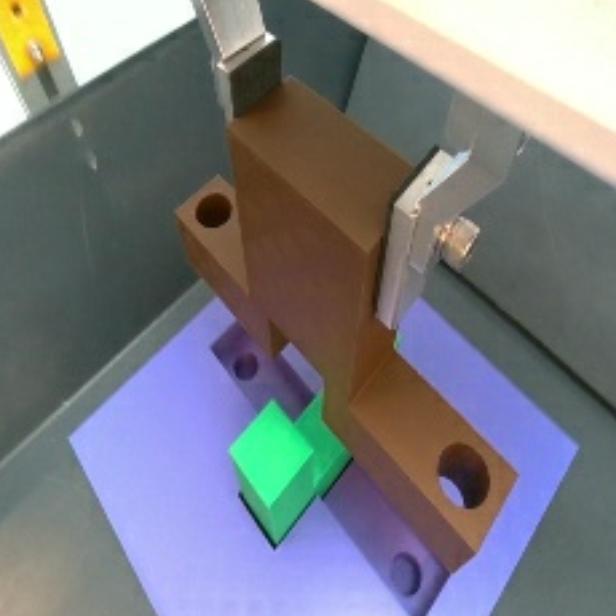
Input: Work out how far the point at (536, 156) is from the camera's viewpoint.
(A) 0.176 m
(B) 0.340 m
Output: (B) 0.340 m
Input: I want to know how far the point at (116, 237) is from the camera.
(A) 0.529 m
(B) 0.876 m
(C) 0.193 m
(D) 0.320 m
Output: (D) 0.320 m
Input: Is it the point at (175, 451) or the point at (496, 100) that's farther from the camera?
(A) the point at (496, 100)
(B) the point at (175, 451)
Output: (B) the point at (175, 451)
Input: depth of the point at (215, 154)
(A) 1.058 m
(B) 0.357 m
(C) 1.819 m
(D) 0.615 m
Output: (B) 0.357 m
